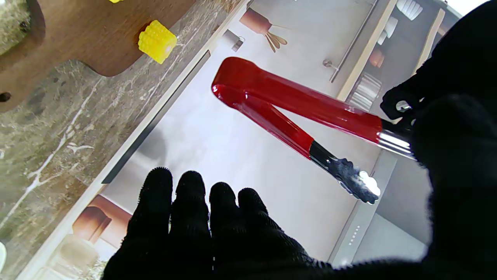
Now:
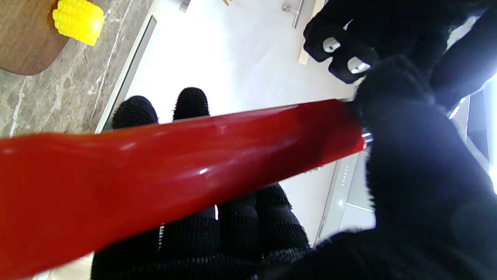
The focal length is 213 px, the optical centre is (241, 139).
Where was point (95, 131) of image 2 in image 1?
[133, 131]
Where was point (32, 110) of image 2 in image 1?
[96, 103]
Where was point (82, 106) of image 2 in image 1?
[132, 108]
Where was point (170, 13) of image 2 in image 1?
[223, 50]
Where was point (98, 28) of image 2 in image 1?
[169, 51]
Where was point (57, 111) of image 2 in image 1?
[112, 108]
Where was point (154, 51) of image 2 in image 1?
[201, 75]
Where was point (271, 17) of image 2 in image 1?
[312, 68]
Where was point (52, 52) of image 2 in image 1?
[128, 62]
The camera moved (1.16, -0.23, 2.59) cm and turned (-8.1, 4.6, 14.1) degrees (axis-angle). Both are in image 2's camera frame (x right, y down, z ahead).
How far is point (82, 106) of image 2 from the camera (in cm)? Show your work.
In image 1: (132, 108)
Lens distortion: small
Without the rotation = (132, 108) rotated by (8.1, -4.6, -14.1) degrees = (98, 107)
Parallax in x = 98 - 82 = 16 px
Pixels from centre = 98 - 241 = -143 px
Depth = (focal length * move right - pixels from centre * move ahead) / parallax = (213 * 1.16 - (-143) * 2.59) / 16 = (247.08 - (-370.37)) / 16 = 617.45 / 16 = 38.6 cm
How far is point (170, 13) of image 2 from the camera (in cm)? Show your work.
In image 1: (223, 50)
Lens distortion: small
Without the rotation = (223, 50) rotated by (8.1, -4.6, -14.1) degrees = (177, 21)
Parallax in y = 21 - 13 = 8 px, too small to triangulate
Depth by eye: about 61.3 cm
